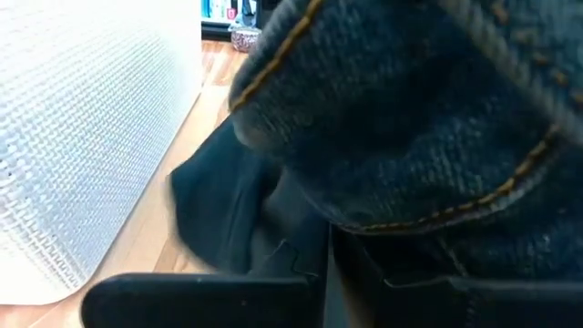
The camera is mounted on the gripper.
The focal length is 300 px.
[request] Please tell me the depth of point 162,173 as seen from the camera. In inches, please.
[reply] I'd estimate 11.6 inches.
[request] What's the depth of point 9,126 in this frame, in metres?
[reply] Looks like 0.127 metres.
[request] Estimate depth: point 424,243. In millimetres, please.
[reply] I'd say 69 millimetres.
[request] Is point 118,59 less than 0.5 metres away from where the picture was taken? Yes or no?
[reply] Yes
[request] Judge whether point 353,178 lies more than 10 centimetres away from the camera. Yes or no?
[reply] No
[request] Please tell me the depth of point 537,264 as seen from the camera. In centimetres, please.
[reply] Close to 6.1 centimetres.
